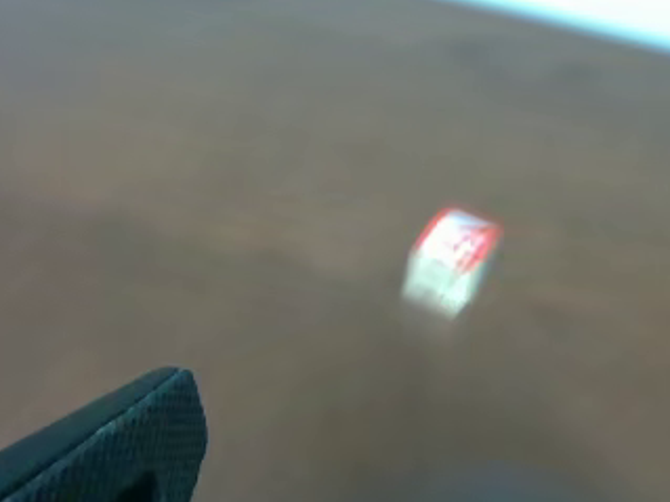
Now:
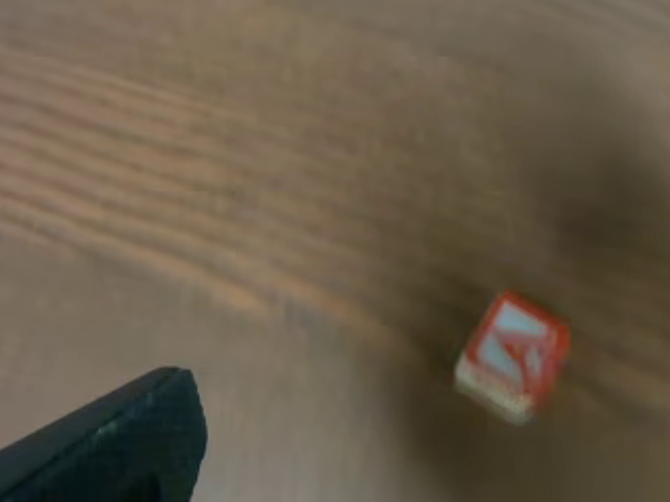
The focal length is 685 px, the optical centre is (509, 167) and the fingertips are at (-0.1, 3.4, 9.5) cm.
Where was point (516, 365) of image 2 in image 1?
[452, 254]
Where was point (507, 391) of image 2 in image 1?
[445, 276]
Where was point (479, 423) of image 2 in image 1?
[423, 323]
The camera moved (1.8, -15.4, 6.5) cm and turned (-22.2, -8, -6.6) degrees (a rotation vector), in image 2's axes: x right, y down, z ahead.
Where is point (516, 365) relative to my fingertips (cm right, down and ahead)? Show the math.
Match in image 1: (452, 254)
Lens distortion: small
With the camera's turn undone = (452, 254) rotated by (22.2, 8, 6.6) degrees = (554, -18)
Shift in y = -18 − 365 = -383 px
Pixels from centre = -18 − 167 = -185 px
Depth = (focal length × move down − pixels from centre × move ahead) / shift = (685 × (-15.4) − (-185) × 6.5) / (-383) = (-10549 − (-1202.5)) / (-383) = -9346.5 / (-383) = 24.4 cm
Right of the camera = (x − centre x) × depth / focal length = (516 − 509) × 24.4 / 685 = 0.2 cm
Down from the camera = (y − centre y) × depth / focal length = (365 − 167) × 24.4 / 685 = 7.1 cm
From the fingertips = (right, down, depth) − fingertips = (0.2, 7.1, 24.4) − (-0.1, 3.4, 9.5) = (0.3, 3.7, 14.9) cm
If I closed now, would that point be between the fingertips? no
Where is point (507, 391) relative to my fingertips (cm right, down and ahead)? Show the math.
Match in image 1: (445, 276)
Lens distortion: small
With the camera's turn undone = (445, 276) rotated by (22.2, 8, 6.6) degrees = (545, 4)
Shift in y = 4 − 391 = -387 px
Pixels from centre = 4 − 167 = -163 px
Depth = (focal length × move down − pixels from centre × move ahead) / shift = (685 × (-15.4) − (-163) × 6.5) / (-387) = (-10549 − (-1059.5)) / (-387) = -9489.5 / (-387) = 24.5 cm
Right of the camera = (x − centre x) × depth / focal length = (507 − 509) × 24.5 / 685 = -0.1 cm
Down from the camera = (y − centre y) × depth / focal length = (391 − 167) × 24.5 / 685 = 8.0 cm
From the fingertips = (right, down, depth) − fingertips = (-0.1, 8.0, 24.5) − (-0.1, 3.4, 9.5) = (0.0, 4.6, 15.0) cm
If I closed now, would that point be between the fingertips? no
